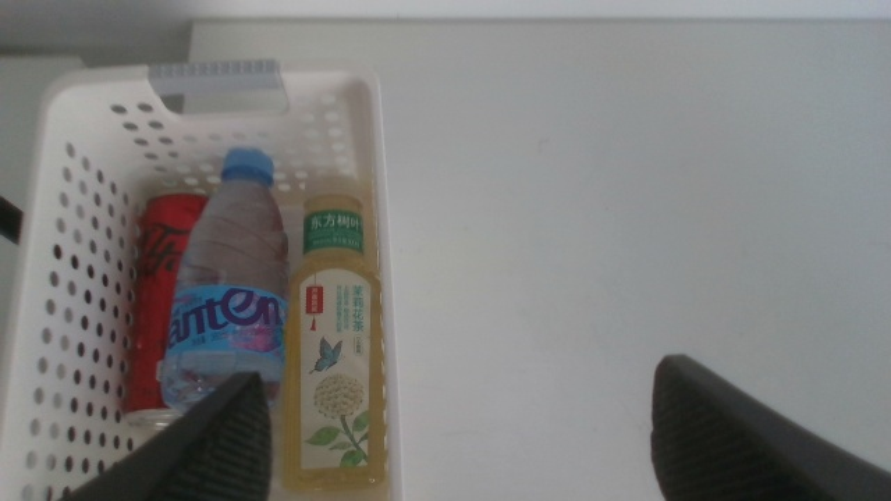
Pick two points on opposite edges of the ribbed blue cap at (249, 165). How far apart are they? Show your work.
Physical size ≈ 2.8 cm
Opposite edges: (224, 162), (272, 169)
Size in the image = √((272 - 224)² + (169 - 162)²) = 49 px
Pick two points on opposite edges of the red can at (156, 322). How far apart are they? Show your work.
Physical size ≈ 14.6 cm
Opposite edges: (142, 425), (175, 193)
Size in the image = √((175 - 142)² + (425 - 193)²) = 234 px
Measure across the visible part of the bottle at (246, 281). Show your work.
Physical size ≈ 5.7 cm
Opposite edges: (177, 278), (285, 284)
Size in the image = √((285 - 177)² + (284 - 278)²) = 108 px
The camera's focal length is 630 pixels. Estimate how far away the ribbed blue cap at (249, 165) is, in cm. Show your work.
Depth = focal length · physical size / size in the image = 630 · 2.8 / 49 = 36.0 cm
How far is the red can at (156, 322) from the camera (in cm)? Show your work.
Depth = focal length · physical size / size in the image = 630 · 14.6 / 234 = 39.3 cm
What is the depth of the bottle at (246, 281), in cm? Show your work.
Depth = focal length · physical size / size in the image = 630 · 5.7 / 108 = 33.2 cm
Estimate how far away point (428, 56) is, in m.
0.531
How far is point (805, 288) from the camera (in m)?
0.456
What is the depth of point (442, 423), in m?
0.416
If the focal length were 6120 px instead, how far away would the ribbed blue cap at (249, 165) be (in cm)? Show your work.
Depth = focal length · physical size / size in the image = 6120 · 2.8 / 49 = 349.7 cm
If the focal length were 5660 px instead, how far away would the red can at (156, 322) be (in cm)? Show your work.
Depth = focal length · physical size / size in the image = 5660 · 14.6 / 234 = 353.1 cm
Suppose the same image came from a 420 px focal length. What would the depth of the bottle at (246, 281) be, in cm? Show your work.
Depth = focal length · physical size / size in the image = 420 · 5.7 / 108 = 22.2 cm
